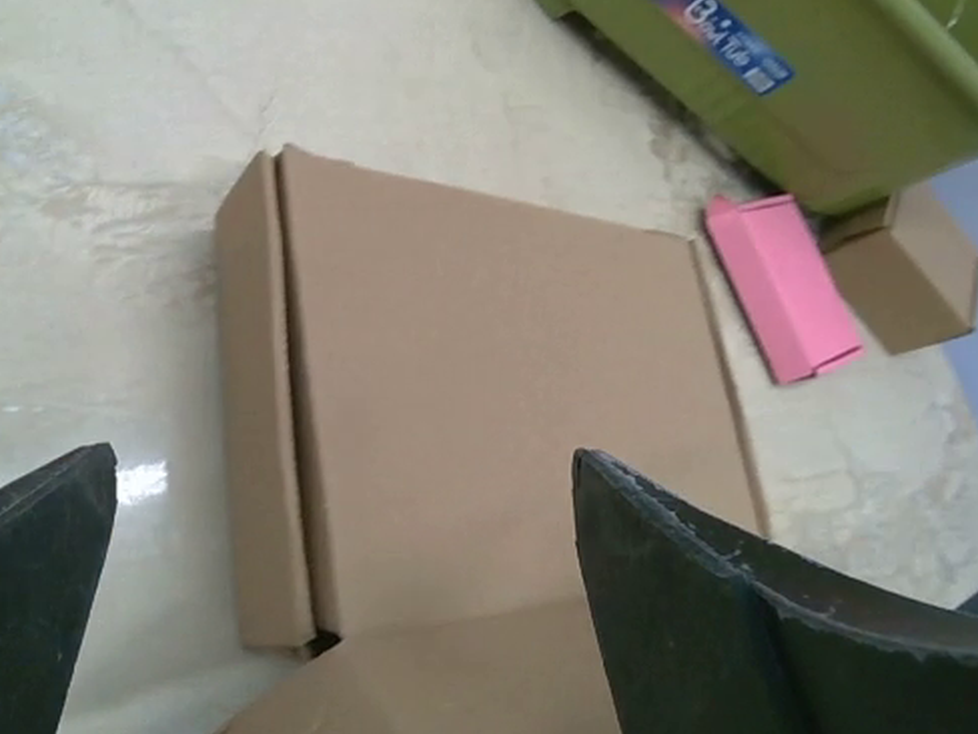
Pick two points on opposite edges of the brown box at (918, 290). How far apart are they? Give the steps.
Physical span ≈ 11.9 cm
Opposite edges: (878, 204), (941, 339)
Span in pixels = √((941 − 878)² + (339 − 204)²) = 149 px
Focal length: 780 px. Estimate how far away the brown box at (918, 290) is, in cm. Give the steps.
Depth = focal length × physical span / span in pixels = 780 × 11.9 / 149 = 62.3 cm
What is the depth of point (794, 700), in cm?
7.0
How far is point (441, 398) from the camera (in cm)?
30.6
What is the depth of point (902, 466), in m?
0.592
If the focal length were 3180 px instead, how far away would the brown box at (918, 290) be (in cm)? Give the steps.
Depth = focal length × physical span / span in pixels = 3180 × 11.9 / 149 = 254.0 cm
